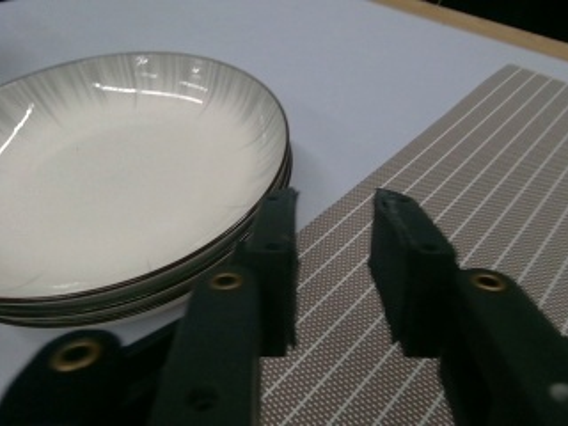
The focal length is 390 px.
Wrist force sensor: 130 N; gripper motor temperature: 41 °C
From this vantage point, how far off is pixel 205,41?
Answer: 0.370 m
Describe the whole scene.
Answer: A stack of shallow, pale dishes with dark rims sits on a light-coloured table. Beside it lies a greyish-brown mat with pale stripes. The two dark fingers of a gripper are in the foreground, open and holding nothing.
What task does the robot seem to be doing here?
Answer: It seems to be setting a table, perhaps by moving a plate onto the mat.
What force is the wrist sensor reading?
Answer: 130 N
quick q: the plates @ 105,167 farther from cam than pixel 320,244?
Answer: yes
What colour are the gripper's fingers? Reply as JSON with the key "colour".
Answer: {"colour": "black"}
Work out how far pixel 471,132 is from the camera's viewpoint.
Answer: 0.262 m
